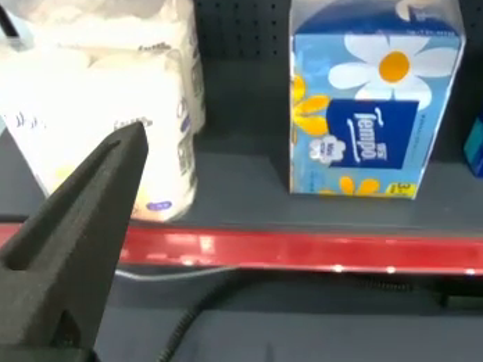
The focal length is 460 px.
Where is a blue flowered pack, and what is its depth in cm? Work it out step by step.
Location: (376, 31)
Opposite edges: (290, 57), (460, 57)
Size in pixels = 460 - 290 = 170 px
Real size ≈ 13.2 cm
Depth = focal length × real size / size in pixels = 460 × 13.2 / 170 = 35.7 cm
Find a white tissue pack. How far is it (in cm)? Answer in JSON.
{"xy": [68, 92], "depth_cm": 37.5}
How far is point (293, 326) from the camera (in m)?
0.808
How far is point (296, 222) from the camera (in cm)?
47.0
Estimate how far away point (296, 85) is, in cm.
38.0
